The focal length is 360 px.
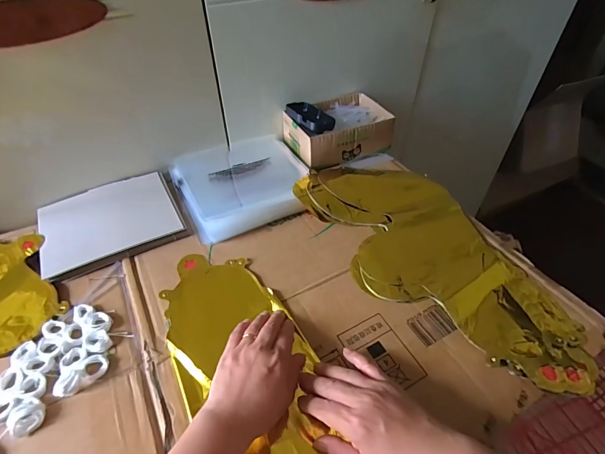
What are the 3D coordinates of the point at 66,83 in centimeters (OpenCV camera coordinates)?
(-41.0, -24.8, 61.9)

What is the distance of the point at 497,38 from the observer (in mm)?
1402

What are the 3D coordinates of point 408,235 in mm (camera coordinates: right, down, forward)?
(165, 14, 553)

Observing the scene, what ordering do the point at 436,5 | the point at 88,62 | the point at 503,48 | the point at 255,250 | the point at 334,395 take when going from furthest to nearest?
the point at 503,48, the point at 436,5, the point at 88,62, the point at 255,250, the point at 334,395

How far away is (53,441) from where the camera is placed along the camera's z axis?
355mm

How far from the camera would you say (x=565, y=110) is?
1.250 meters

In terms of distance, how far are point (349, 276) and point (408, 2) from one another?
54.5 centimetres

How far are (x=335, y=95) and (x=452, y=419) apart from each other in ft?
2.020

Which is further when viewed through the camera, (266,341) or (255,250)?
(255,250)

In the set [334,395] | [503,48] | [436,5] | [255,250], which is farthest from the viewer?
[503,48]

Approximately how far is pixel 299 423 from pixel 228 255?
0.813 ft

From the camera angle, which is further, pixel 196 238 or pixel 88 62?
pixel 88 62

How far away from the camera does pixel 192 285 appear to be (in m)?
0.483

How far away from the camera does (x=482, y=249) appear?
528 millimetres

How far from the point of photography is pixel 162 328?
445 millimetres

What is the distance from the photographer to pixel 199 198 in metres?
0.590

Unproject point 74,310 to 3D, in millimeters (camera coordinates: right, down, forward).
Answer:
(-294, 108, 458)

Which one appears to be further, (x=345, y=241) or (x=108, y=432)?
(x=345, y=241)

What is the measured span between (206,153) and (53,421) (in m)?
0.475

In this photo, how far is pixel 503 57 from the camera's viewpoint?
4.666 feet

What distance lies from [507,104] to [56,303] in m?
1.674

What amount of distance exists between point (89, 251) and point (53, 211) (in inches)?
4.77

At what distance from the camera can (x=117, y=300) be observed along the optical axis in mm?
477
